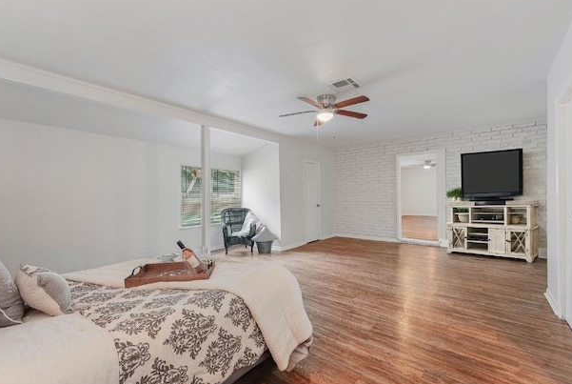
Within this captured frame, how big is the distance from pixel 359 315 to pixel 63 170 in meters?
4.34

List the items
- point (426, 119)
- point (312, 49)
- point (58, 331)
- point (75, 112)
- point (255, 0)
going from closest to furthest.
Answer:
point (58, 331) → point (255, 0) → point (312, 49) → point (75, 112) → point (426, 119)

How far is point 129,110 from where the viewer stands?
335cm

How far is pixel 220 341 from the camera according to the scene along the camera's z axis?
1.44m

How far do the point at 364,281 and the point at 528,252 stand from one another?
2.99 m

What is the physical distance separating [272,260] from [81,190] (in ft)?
10.6

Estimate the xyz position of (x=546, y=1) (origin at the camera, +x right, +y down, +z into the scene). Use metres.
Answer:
(1.79, -1.31, 1.87)

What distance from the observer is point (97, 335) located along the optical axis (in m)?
1.11

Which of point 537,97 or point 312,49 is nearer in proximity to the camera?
point 312,49

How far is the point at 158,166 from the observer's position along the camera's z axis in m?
4.94

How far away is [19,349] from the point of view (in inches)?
38.7

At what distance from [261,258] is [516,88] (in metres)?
4.51

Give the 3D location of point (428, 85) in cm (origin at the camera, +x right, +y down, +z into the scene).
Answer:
(171, -128, 323)

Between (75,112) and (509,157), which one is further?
(509,157)

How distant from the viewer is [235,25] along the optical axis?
201cm

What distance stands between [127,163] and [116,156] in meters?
0.20

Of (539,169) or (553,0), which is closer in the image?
(553,0)

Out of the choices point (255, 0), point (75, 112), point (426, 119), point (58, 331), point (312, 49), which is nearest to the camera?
point (58, 331)

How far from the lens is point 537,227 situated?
15.5ft

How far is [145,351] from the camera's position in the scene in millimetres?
1159

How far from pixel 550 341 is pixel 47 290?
3.46 meters

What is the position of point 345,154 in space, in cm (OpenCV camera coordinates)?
(159, -101, 725)

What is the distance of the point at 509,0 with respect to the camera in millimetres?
1849
